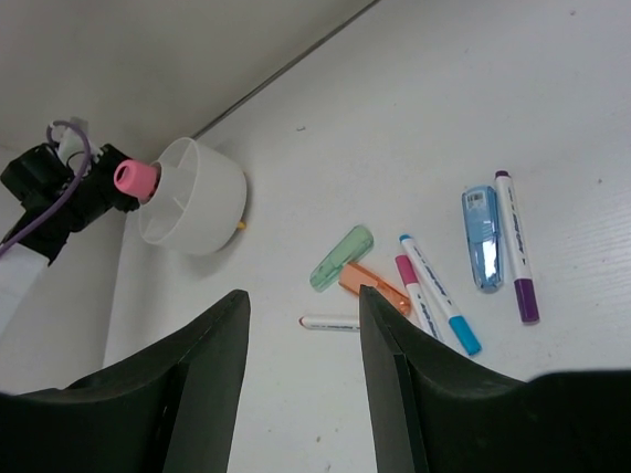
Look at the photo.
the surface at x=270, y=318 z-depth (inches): 19.8
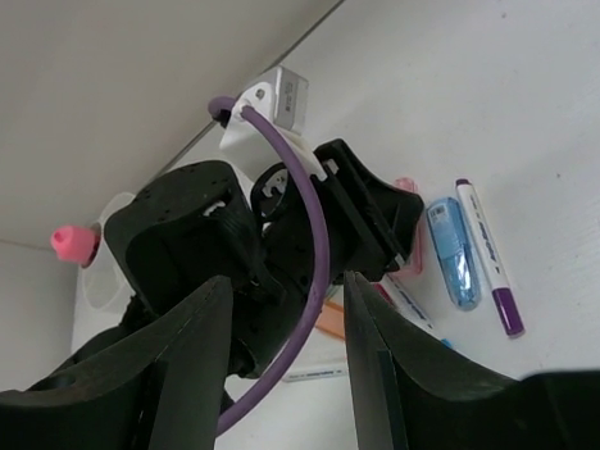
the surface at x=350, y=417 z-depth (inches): 16.1
